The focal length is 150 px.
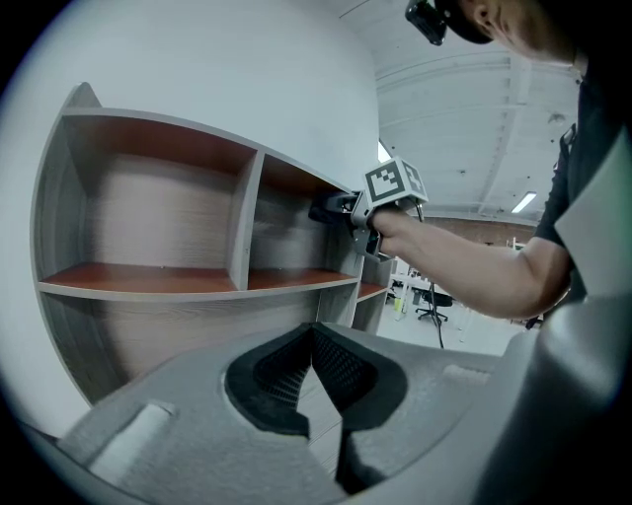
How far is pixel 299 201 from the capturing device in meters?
0.408

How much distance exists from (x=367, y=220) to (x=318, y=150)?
0.344 meters

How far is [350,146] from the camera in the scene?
529 mm

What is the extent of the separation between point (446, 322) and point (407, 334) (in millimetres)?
1173

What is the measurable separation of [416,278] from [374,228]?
247.4 centimetres

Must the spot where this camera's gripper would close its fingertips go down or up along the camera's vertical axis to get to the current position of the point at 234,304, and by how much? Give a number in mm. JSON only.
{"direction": "down", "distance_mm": 76}

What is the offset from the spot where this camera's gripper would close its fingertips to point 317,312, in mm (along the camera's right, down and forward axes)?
(1, 171, 401)

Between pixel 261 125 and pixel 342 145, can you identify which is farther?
pixel 342 145

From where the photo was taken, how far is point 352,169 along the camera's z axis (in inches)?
21.71

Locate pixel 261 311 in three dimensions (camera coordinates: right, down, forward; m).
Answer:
(-0.142, 0.163, 0.365)

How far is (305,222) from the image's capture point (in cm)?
43.2

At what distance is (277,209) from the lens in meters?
0.369

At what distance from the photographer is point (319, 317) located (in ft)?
1.653

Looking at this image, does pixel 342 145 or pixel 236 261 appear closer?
pixel 236 261

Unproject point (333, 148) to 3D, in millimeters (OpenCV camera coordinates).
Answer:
(65, -359, 467)

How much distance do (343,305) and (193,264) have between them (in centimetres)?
40.2

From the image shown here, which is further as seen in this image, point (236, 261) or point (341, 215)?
point (341, 215)

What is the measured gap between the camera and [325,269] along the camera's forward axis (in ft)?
1.511

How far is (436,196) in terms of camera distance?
336.2 centimetres

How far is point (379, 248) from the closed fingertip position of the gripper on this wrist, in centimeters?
18.2

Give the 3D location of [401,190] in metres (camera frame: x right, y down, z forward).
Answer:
(0.119, -0.081, 0.181)

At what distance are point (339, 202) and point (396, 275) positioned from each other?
2444mm

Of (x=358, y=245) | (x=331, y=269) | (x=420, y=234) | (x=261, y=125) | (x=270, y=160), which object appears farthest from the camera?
(x=331, y=269)

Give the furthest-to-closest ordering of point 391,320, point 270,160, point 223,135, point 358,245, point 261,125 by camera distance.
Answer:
point 391,320 → point 261,125 → point 358,245 → point 270,160 → point 223,135

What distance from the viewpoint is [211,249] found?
10.66 inches

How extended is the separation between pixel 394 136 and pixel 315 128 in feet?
7.761

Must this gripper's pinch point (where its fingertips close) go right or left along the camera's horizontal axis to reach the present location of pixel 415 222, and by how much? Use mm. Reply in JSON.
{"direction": "right", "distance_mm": 144}
